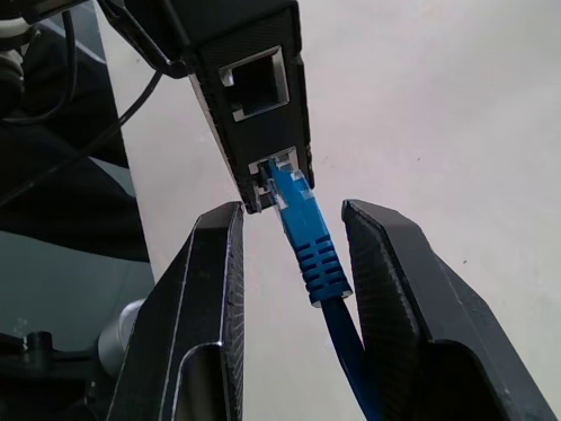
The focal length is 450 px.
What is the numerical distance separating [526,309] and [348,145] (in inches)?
4.91

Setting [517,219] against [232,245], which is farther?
[517,219]

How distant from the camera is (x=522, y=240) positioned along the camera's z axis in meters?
0.202

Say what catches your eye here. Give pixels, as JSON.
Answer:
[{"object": "blue Ethernet cable", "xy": [309, 247]}]

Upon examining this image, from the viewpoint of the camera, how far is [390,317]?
2.77 inches

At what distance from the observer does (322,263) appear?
0.315 ft

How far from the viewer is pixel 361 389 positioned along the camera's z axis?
8.0 centimetres

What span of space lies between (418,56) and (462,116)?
5.1 centimetres

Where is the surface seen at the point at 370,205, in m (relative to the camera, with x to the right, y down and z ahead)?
(0.018, -0.001, 0.092)

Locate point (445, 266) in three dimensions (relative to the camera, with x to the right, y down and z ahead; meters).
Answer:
(0.026, 0.009, 0.072)

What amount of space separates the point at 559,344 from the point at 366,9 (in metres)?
0.224

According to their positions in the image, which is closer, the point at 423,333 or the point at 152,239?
the point at 423,333

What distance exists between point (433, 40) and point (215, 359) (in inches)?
10.07

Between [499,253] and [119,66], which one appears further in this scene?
[119,66]

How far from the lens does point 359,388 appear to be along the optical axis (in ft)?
0.262

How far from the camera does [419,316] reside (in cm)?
6.3

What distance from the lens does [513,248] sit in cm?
20.2

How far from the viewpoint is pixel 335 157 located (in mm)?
264
